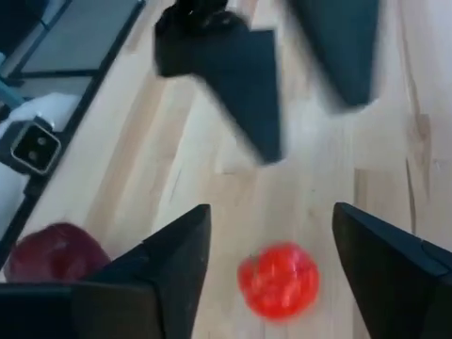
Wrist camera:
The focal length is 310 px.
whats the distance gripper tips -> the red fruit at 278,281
About 9.5 centimetres from the red fruit at 278,281.
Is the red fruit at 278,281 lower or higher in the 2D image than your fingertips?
The red fruit at 278,281 is lower in the 2D image.
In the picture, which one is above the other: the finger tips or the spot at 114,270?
In the picture, the finger tips are above the spot at 114,270.
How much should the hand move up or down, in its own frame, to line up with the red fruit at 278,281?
Move 7.6 centimetres down.
